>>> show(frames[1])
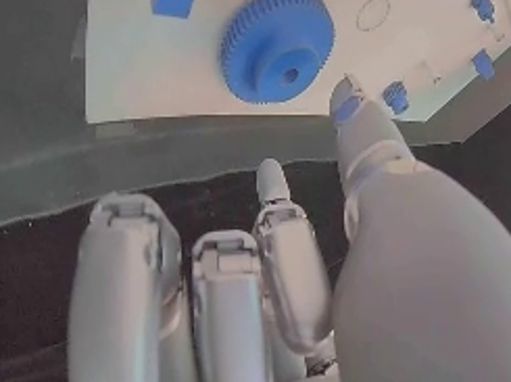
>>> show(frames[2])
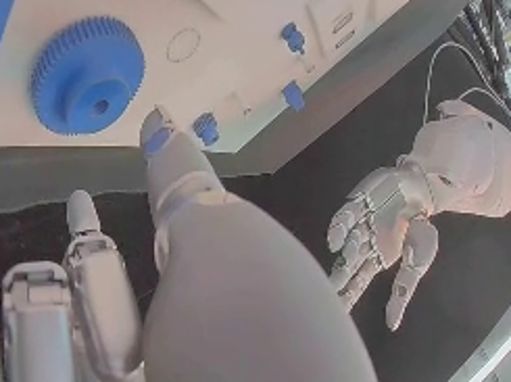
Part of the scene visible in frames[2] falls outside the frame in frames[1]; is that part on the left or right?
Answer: Right
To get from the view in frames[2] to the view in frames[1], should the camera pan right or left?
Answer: Left
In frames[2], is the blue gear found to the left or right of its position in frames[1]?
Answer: Left
